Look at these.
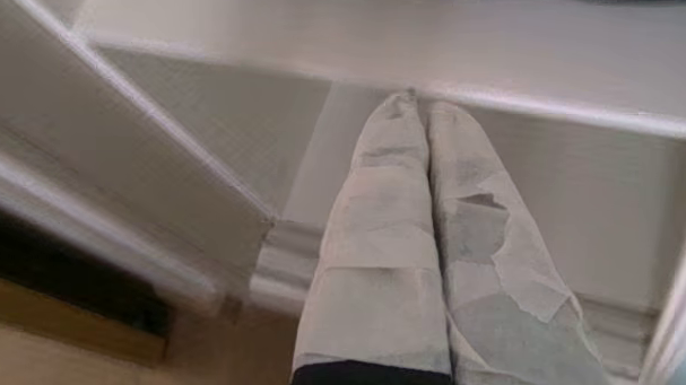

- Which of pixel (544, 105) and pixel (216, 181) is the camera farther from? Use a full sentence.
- Comparing pixel (216, 181) and pixel (544, 105), the more distant object is pixel (216, 181).
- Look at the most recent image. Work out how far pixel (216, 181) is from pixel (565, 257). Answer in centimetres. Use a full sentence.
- Pixel (216, 181) and pixel (565, 257) are 42.5 centimetres apart.
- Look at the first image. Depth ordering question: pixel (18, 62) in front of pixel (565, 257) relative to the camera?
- yes
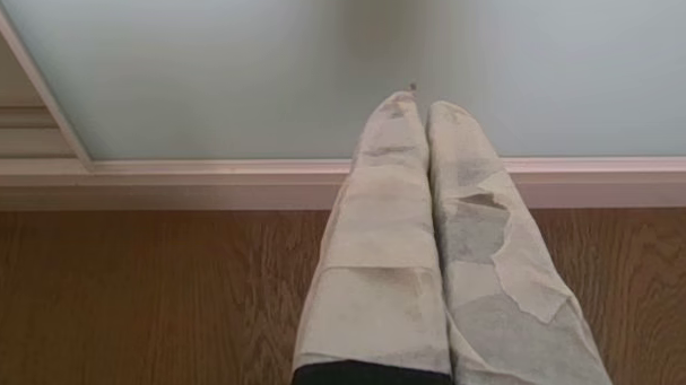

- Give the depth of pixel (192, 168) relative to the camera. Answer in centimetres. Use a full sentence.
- The camera sees pixel (192, 168) at a depth of 83.5 centimetres.
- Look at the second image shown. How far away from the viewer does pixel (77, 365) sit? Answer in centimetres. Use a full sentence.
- The depth of pixel (77, 365) is 80.3 centimetres.
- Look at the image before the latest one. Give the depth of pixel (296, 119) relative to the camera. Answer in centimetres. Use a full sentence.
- The camera sees pixel (296, 119) at a depth of 95.3 centimetres.
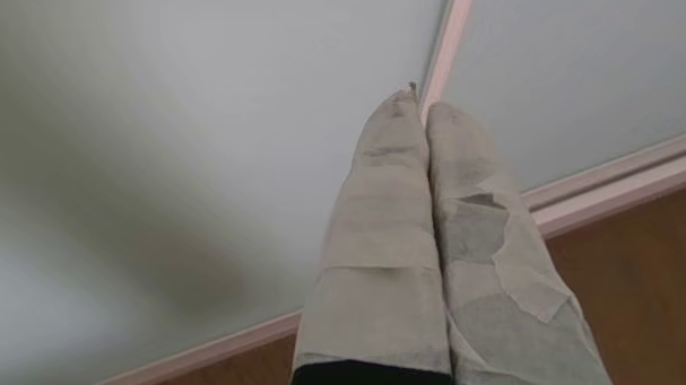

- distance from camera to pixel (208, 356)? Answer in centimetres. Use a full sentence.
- Seen from the camera, pixel (208, 356) lies at a depth of 92.7 centimetres.
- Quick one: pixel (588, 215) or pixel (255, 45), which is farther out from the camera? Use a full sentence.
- Measured from the camera, the farther of pixel (255, 45) and pixel (588, 215) is pixel (588, 215).
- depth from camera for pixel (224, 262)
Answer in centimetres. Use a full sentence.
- In camera coordinates, pixel (224, 262) has a depth of 60.1 centimetres.
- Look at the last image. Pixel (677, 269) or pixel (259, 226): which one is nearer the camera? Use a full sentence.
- Of pixel (677, 269) and pixel (259, 226), nearest the camera position is pixel (259, 226).
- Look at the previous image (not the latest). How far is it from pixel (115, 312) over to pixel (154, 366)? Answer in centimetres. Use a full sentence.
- The real-world distance between pixel (115, 312) and pixel (154, 366) is approximately 8.0 centimetres.
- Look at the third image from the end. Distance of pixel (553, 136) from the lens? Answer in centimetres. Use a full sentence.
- The z-distance from the camera to pixel (553, 136) is 93.2 centimetres.
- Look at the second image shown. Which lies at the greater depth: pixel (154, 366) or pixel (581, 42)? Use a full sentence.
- Of pixel (154, 366) and pixel (581, 42), the camera is farther from pixel (154, 366).
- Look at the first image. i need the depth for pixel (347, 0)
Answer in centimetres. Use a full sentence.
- The depth of pixel (347, 0) is 50.7 centimetres.
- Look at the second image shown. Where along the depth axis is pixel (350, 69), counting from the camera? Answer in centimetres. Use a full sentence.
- Seen from the camera, pixel (350, 69) lies at a depth of 68.2 centimetres.
